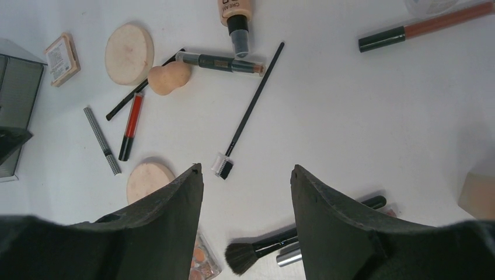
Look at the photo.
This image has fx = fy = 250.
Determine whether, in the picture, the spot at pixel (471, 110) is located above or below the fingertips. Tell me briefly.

In the picture, the spot at pixel (471, 110) is above the fingertips.

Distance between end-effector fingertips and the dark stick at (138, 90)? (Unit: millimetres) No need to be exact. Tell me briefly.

About 287 millimeters straight-line.

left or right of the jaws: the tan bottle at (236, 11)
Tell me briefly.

Left, that's it.

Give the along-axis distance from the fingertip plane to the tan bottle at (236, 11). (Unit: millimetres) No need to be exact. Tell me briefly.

Close to 197 millimeters.

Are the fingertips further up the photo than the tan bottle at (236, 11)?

No.

